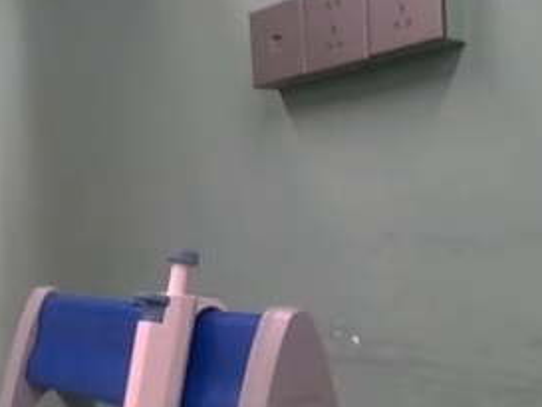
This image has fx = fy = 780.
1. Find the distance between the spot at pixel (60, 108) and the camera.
52.1 in
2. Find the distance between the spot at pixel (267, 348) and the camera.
15.3 in
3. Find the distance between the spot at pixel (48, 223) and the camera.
53.6 in
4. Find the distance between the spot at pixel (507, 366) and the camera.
28.1 in
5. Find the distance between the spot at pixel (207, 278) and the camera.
40.7 in
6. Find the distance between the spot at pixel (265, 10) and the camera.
35.4 in
